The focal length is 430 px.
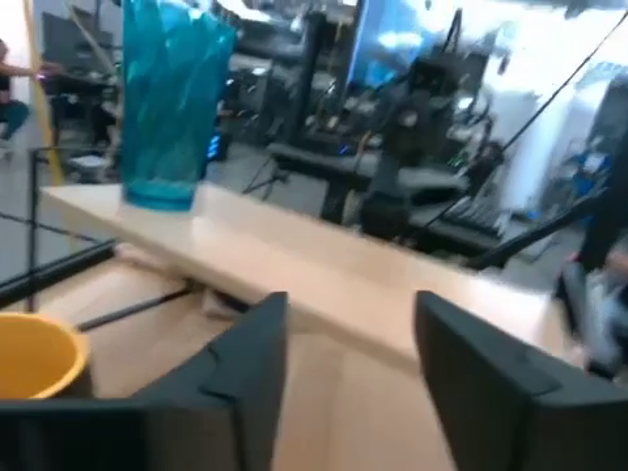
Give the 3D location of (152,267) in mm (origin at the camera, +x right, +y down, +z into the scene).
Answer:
(-217, 43, 568)

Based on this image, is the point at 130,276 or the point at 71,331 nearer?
the point at 71,331

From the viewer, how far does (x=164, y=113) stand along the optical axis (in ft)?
1.141

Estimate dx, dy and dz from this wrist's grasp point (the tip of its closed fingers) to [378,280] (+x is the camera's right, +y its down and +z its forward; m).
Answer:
(0.038, 0.014, 0.208)

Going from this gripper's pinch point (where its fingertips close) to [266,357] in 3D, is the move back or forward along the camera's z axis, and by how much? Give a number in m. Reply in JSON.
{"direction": "back", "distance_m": 0.034}

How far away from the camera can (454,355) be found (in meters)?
0.082

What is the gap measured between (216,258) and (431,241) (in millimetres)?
908

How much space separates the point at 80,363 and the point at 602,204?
75.4 centimetres

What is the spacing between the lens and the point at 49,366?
23.3 centimetres

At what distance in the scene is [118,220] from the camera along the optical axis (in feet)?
1.077

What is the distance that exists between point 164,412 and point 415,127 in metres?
0.478

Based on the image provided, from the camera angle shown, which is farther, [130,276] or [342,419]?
[130,276]

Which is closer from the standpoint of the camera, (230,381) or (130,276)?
(230,381)

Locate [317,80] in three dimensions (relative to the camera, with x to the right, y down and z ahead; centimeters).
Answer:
(0.9, -45.4, 124.3)

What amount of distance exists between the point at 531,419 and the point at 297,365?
0.400m

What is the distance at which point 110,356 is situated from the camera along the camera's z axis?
38.9cm

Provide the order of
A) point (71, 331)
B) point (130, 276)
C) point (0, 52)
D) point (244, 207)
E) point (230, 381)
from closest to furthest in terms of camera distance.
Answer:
point (230, 381) → point (71, 331) → point (244, 207) → point (130, 276) → point (0, 52)

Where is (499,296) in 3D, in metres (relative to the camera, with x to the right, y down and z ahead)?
(0.148, 0.049, 0.338)

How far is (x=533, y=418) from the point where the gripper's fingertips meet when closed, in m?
0.055

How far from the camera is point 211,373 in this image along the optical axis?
0.064 meters

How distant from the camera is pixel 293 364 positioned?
17.38 inches

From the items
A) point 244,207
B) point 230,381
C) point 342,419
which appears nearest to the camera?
point 230,381

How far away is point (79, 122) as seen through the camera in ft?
11.345

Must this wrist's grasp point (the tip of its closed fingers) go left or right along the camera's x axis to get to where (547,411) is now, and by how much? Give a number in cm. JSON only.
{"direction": "right", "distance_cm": 2.1}

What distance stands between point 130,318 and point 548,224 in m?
0.673

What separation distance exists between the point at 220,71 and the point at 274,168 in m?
1.043

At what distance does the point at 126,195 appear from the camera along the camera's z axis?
0.375 metres
